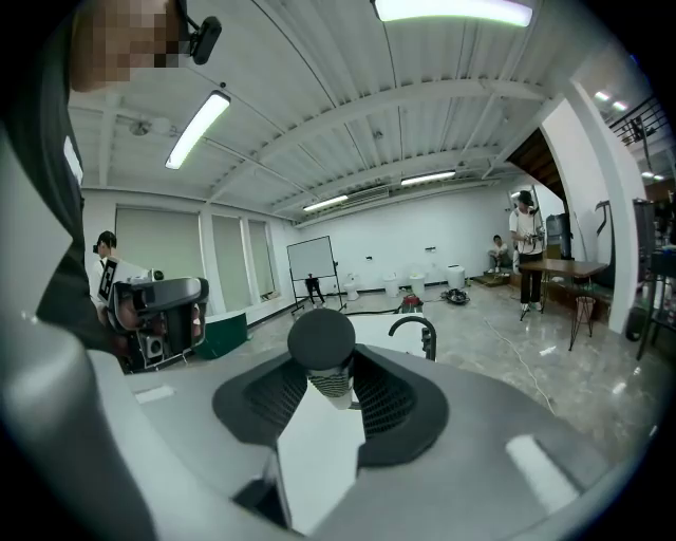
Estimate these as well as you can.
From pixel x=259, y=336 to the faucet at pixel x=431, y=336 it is 10 ft.
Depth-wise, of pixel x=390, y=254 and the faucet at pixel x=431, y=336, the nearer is the faucet at pixel x=431, y=336.
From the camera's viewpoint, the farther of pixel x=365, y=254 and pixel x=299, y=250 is pixel x=365, y=254.
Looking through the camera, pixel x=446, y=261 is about 14 ft away.
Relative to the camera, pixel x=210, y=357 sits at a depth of 7 ft.
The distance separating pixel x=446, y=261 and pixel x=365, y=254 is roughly 8 ft.
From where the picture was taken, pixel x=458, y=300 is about 8 ft away.
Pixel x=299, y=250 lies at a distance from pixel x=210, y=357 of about 10 ft.
